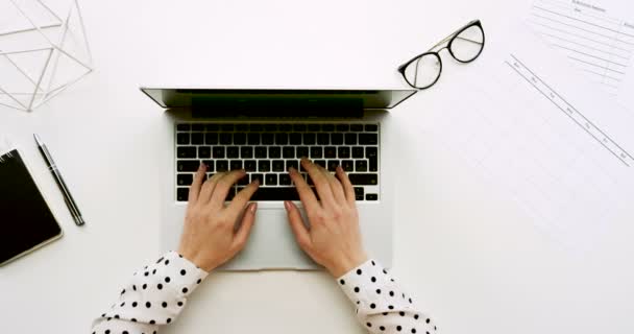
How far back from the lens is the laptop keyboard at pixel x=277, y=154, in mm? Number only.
692
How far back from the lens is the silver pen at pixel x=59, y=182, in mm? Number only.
698
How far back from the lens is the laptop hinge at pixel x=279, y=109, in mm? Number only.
687
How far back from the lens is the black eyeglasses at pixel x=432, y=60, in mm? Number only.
739
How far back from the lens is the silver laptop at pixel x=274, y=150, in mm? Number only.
691
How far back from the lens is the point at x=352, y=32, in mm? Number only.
735
